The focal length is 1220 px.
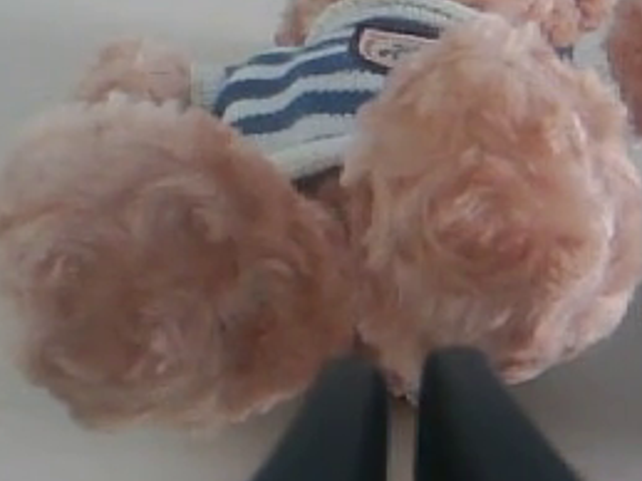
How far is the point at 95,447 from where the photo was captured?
347 millimetres

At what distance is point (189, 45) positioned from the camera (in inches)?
20.70

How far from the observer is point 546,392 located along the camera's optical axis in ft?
1.214

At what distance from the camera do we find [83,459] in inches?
13.52

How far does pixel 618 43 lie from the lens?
1.208 ft

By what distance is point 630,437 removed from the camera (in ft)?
1.176

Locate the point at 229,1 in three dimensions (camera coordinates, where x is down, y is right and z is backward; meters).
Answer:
(-0.110, -0.042, -0.561)

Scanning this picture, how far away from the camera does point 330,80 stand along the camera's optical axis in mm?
296

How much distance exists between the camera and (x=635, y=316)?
1.310ft

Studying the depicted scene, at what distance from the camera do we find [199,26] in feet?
1.773
